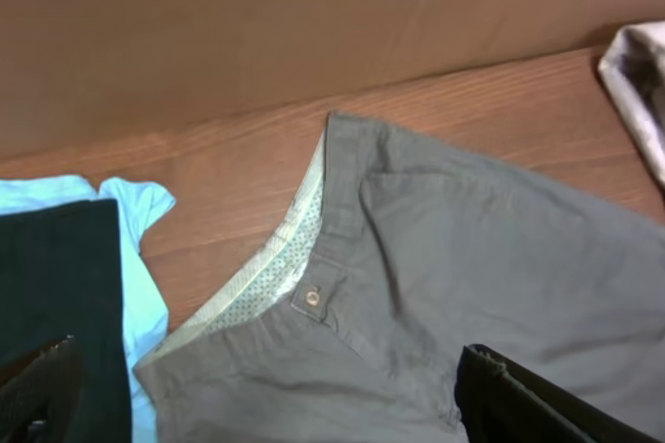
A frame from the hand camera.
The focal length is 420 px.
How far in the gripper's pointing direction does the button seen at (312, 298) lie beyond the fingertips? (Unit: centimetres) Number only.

31.4

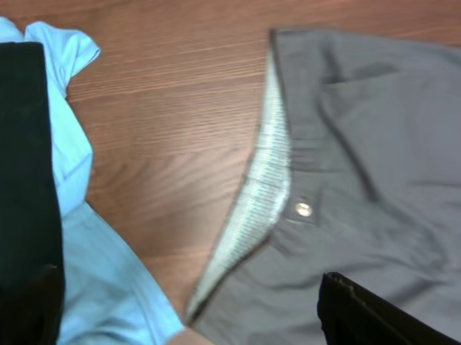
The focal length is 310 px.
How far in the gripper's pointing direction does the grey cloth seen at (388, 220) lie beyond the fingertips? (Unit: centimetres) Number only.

27.6

